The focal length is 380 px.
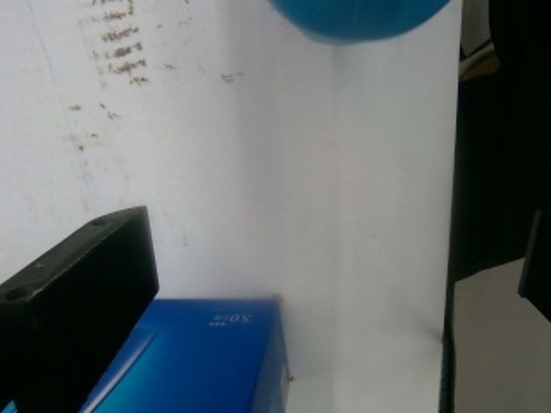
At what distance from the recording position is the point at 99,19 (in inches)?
10.85

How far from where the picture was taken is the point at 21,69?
29.8 centimetres

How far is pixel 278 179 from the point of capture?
0.30 m

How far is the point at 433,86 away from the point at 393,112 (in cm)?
3.2

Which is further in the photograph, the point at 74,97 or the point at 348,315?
the point at 348,315

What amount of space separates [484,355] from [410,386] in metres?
0.94

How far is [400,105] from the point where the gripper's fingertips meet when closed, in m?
0.19

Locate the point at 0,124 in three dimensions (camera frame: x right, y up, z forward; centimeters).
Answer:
(-22.3, 6.7, 31.8)

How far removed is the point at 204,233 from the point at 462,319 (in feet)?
3.30

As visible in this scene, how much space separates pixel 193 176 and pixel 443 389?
0.29 m

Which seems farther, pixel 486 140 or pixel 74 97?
pixel 486 140

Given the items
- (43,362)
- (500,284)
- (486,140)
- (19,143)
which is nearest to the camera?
(43,362)

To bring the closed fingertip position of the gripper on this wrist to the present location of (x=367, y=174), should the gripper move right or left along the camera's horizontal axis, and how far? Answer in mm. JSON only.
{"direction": "right", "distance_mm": 54}

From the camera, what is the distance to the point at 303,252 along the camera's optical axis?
31.7 centimetres

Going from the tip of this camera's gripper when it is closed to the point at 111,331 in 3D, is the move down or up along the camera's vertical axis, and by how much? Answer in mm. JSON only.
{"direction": "down", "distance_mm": 19}

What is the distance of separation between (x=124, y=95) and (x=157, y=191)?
0.258 feet

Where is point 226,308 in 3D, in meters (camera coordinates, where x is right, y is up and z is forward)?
(-0.042, -0.090, 0.330)

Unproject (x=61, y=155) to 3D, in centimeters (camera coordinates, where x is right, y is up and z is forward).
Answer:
(-17.6, 4.2, 31.9)

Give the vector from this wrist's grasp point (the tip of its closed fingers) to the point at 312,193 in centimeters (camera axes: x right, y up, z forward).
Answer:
(1.3, 1.8, 18.4)

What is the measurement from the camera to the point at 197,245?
330mm

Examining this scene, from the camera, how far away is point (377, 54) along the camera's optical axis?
254mm

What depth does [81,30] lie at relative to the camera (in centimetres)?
28.0

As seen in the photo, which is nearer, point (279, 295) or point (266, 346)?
point (266, 346)

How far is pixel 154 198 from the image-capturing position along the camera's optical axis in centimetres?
32.0

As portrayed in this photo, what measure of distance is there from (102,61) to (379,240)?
10.00 inches

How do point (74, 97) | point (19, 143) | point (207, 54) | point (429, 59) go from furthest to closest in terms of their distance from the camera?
point (19, 143) > point (74, 97) > point (207, 54) > point (429, 59)

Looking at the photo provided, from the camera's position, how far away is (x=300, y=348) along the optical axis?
35.4 cm
